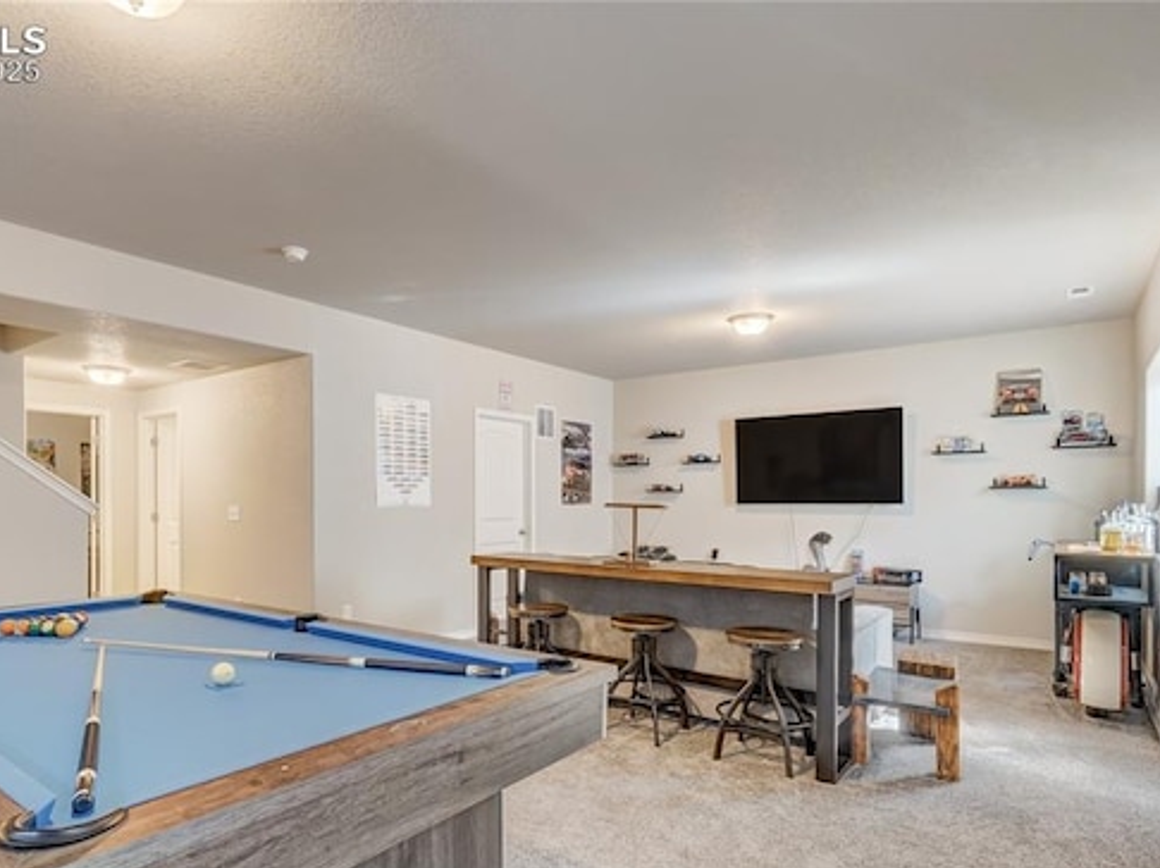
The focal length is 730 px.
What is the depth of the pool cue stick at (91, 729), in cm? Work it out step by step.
Opposite edges: (100, 643), (82, 816)
Actual size ≈ 26.6 cm
Size in the image = √((100 - 82)² + (816 - 643)²) = 174 px
Distance = focal length × actual size / size in the image = 730 × 26.6 / 174 = 111.6 cm
